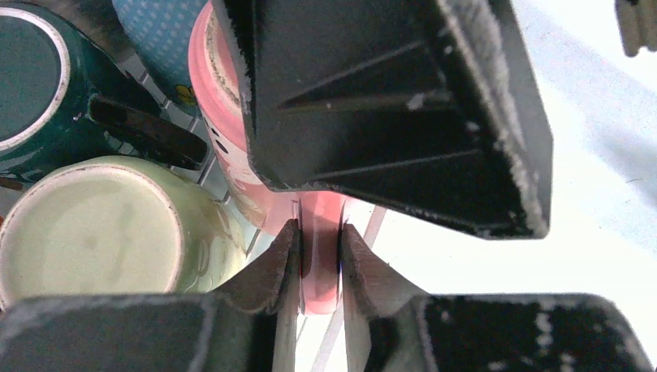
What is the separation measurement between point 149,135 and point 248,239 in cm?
11.7

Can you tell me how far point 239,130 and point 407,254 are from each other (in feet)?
0.64

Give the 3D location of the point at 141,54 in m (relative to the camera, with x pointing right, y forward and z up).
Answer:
(-0.096, 0.179, 0.067)

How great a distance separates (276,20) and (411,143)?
0.03 m

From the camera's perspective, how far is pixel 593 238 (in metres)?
0.28

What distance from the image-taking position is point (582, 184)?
291mm

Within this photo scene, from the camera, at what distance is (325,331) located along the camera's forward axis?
10.11 inches

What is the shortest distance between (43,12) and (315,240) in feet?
0.52

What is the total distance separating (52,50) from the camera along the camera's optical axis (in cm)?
15.1

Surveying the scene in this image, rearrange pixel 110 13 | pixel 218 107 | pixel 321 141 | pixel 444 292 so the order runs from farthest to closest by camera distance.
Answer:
pixel 444 292 → pixel 110 13 → pixel 218 107 → pixel 321 141

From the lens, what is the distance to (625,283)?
277 millimetres

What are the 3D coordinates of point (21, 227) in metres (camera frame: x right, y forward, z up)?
(-0.117, 0.132, -0.016)

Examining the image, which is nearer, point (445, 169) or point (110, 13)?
point (445, 169)

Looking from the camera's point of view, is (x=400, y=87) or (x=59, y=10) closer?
(x=400, y=87)

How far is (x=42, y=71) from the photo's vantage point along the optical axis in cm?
14.9

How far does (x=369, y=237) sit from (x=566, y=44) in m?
0.26

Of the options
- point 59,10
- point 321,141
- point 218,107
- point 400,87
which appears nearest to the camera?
point 400,87

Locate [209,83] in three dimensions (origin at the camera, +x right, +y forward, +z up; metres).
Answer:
(-0.039, 0.114, 0.033)

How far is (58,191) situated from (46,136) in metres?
0.03

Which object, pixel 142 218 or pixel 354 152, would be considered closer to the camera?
pixel 354 152

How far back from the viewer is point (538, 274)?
274mm

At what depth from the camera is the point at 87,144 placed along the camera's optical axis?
6.21 inches

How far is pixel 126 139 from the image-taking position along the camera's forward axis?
0.552ft
